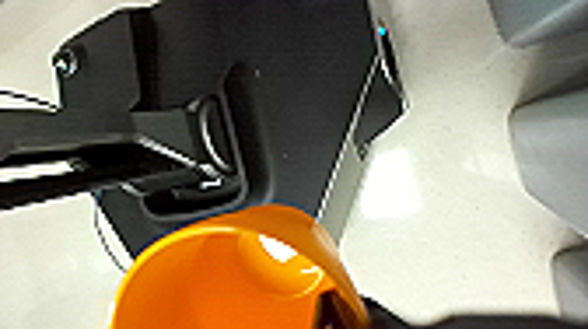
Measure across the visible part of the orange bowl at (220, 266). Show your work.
Physical size ≈ 8.5 cm
Endpoints: (131, 266), (341, 266)
Size in the image = 341 - 131 = 210 px
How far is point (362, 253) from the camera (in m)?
0.765
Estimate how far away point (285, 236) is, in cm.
12.9
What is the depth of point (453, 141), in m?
0.681
